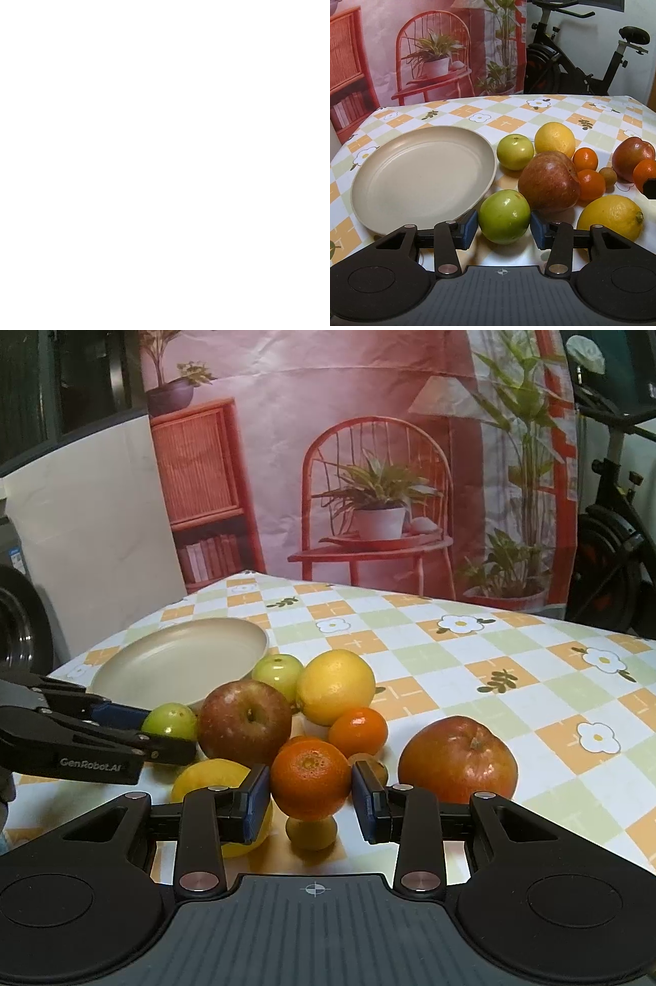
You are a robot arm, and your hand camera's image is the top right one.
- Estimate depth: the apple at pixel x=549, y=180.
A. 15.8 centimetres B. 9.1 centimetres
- A
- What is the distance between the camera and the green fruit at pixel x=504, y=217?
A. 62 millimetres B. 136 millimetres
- B
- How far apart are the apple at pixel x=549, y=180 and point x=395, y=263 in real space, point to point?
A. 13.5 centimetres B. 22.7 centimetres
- A
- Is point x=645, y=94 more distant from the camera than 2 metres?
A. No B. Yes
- A
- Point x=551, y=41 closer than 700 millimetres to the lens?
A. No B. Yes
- A
